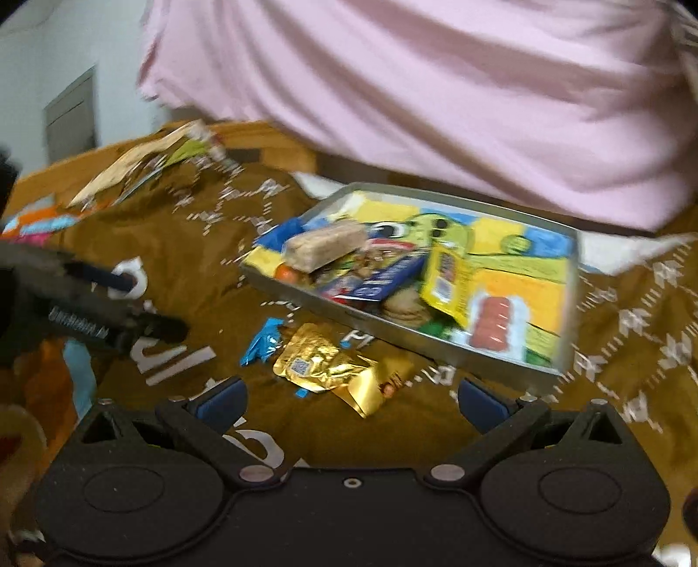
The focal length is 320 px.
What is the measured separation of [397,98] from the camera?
39.4 cm

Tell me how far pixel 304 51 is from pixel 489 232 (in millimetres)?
417

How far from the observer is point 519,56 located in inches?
12.48

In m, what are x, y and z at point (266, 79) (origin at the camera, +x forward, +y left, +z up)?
(0.490, 0.163, 0.414)

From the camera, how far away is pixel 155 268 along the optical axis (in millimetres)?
328

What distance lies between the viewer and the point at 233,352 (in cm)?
28.2

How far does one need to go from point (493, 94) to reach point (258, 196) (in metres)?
0.389

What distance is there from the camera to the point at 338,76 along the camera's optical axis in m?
0.419

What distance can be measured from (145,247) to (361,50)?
0.413 meters

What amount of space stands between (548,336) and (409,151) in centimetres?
32.6

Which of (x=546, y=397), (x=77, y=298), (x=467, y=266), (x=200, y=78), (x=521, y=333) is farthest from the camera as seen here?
(x=200, y=78)

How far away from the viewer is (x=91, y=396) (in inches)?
7.65

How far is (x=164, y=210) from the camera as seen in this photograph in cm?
41.6

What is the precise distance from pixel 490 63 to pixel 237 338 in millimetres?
492

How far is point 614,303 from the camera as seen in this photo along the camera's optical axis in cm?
27.1

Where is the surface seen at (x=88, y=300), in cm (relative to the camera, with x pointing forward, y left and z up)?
(12.5, 13.4, 0.0)

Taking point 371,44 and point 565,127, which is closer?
point 565,127

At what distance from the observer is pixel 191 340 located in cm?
28.3

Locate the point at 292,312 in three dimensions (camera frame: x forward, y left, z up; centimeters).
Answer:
(33.5, 6.4, -1.2)

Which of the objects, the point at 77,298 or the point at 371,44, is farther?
the point at 371,44

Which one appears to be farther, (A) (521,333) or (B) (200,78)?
(B) (200,78)

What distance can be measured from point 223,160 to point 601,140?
2.093ft

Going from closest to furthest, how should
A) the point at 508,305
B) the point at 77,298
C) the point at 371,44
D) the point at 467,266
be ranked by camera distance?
the point at 77,298
the point at 508,305
the point at 467,266
the point at 371,44
